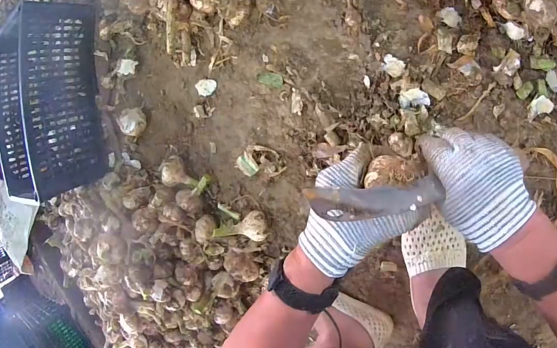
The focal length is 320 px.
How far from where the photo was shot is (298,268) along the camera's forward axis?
27.4cm

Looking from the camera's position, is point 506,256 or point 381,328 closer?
point 506,256

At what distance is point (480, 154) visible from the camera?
211 mm

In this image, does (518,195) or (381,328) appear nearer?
(518,195)

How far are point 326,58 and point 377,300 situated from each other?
0.41m

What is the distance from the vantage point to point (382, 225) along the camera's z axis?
0.23m

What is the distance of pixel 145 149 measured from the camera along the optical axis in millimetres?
657

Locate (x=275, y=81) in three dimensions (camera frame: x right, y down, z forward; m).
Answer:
(-0.008, -0.141, 0.475)

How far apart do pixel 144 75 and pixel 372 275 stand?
0.59 meters

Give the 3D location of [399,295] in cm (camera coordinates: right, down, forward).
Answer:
(20.0, 21.5, 49.6)

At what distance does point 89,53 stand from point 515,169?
85.3 cm

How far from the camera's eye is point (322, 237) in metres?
0.27

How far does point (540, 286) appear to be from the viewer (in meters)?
0.20

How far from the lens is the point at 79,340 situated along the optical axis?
1065mm

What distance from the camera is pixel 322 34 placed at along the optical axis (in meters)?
0.43

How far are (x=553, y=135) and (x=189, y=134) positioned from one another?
615mm

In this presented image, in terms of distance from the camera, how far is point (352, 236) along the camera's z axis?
245 mm

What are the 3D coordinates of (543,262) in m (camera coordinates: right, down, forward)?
(0.214, 0.079, 0.190)

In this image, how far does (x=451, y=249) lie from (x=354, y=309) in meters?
0.20

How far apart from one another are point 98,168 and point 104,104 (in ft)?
0.50
